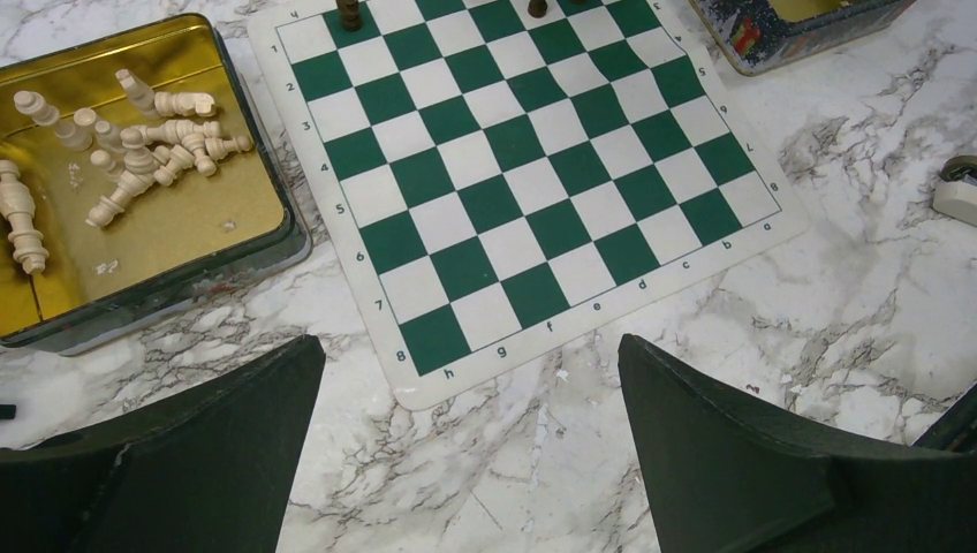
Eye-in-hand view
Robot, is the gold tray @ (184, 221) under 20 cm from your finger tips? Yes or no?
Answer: no
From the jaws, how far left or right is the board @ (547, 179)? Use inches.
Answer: right: 1.9 in
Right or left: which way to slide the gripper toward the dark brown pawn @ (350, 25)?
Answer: left
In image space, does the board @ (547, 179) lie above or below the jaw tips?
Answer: above
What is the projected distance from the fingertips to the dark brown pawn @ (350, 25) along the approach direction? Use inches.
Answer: 12.8 in
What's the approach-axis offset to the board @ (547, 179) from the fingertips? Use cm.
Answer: 21.4 cm
